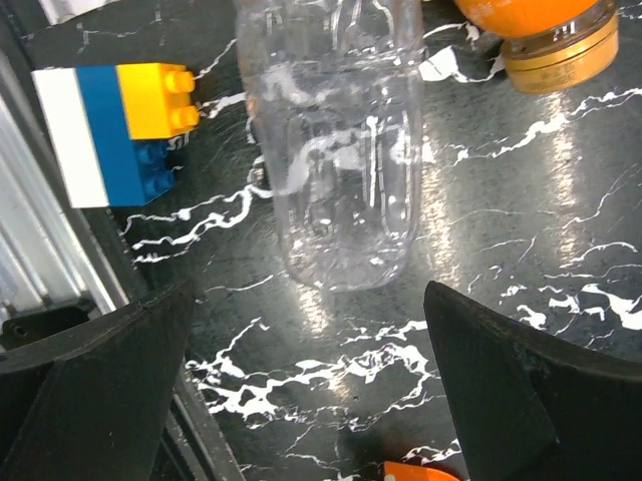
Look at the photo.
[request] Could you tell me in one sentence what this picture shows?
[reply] Two dark gripper fingers reach over a black surface with white marble veins, where a clear plastic container, some colourful toy blocks and a few orange items are lying.
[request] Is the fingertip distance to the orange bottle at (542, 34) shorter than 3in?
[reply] Nope.
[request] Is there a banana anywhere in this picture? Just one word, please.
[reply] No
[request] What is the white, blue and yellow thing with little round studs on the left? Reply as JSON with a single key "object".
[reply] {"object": "toy building blocks"}
